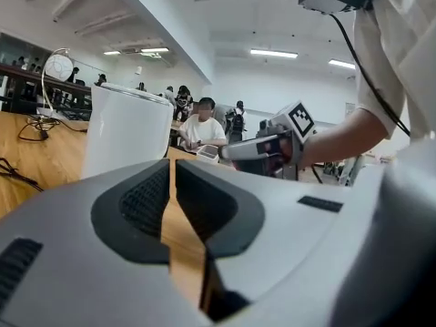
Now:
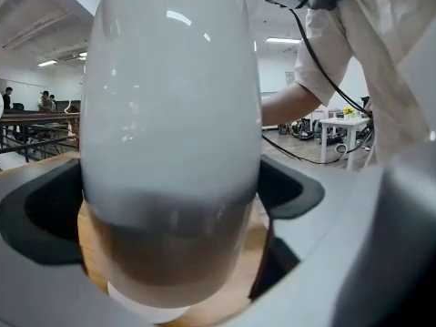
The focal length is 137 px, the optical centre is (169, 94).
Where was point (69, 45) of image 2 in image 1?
[133, 40]
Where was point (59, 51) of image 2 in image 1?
[124, 44]
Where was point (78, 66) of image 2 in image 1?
[138, 59]
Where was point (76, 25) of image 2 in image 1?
[141, 24]
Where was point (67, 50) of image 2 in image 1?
[131, 44]
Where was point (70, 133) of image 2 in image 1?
hidden
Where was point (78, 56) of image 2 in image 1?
[140, 51]
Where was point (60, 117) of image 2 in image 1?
hidden
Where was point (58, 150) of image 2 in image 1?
hidden
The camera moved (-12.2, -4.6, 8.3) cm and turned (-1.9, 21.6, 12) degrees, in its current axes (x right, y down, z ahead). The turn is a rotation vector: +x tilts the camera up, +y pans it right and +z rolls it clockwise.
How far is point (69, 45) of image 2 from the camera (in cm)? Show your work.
In image 1: (133, 40)
Lens distortion: too large to triangulate
Depth by eye ≈ 425.6 cm
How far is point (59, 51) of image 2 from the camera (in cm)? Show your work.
In image 1: (124, 44)
Lens distortion: too large to triangulate
Depth by eye ≈ 425.5 cm
